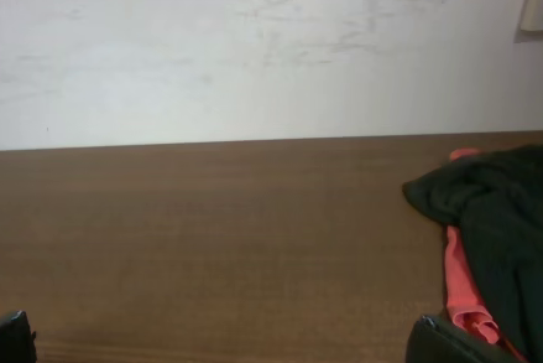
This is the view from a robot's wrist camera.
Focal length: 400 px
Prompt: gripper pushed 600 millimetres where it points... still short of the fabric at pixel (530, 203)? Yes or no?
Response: No.

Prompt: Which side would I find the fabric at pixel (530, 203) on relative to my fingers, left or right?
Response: Right.

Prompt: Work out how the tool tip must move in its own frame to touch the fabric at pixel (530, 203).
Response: 288 millimetres to the right, then 99 millimetres down, then 262 millimetres forward.

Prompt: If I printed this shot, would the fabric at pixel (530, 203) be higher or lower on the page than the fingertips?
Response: Higher.

